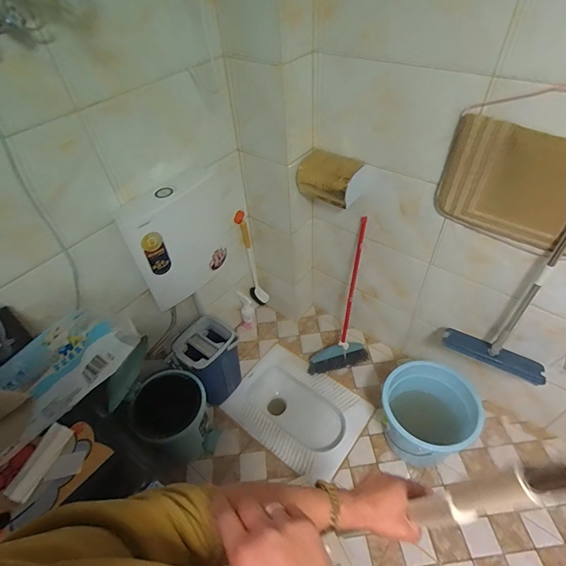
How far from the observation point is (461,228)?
3.577 ft

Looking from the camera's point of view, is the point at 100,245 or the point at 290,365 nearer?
the point at 100,245

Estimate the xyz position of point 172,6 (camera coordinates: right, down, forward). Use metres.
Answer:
(-0.294, -0.733, 0.934)

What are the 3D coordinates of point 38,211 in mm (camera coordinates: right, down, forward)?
(-650, -190, 937)

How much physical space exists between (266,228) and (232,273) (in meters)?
0.262

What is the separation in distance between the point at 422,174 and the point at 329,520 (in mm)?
967

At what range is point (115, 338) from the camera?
2.312ft

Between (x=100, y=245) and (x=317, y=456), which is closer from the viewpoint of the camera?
(x=100, y=245)

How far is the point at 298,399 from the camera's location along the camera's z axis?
1670 millimetres

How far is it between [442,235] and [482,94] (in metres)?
0.418

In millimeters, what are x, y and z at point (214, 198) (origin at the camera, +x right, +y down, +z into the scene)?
(-245, -300, 1254)

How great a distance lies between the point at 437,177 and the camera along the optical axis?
1.056m

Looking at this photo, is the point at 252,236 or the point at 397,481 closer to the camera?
the point at 397,481

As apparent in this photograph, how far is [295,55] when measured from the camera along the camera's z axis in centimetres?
105.2

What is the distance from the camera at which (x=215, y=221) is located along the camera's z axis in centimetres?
132.4

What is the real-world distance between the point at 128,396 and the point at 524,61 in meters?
1.500

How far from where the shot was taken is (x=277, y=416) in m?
1.670

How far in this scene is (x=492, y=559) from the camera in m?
1.114

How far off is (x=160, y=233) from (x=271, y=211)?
2.000 ft

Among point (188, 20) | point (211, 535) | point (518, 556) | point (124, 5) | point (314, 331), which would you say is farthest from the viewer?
point (314, 331)

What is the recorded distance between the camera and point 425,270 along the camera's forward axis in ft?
4.245

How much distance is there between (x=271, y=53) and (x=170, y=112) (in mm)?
365

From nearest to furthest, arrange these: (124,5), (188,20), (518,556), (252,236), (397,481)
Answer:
(397,481) < (124,5) < (188,20) < (518,556) < (252,236)
